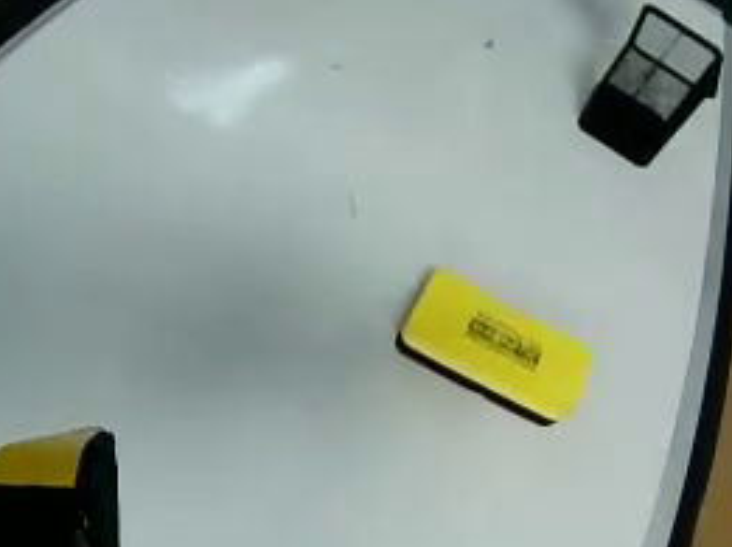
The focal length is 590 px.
> Horizontal position check: is the holder @ <652, 88> right or left of the eraser @ <492, 346> in the image?
A. right B. left
A. right
> Is the holder @ <652, 88> too wide relative to a 0.03 meters gripper opening?
A. Yes B. No
A. Yes
> is the holder @ <652, 88> down or up from the eraser @ <492, 346> in the frame
A. down B. up
B. up
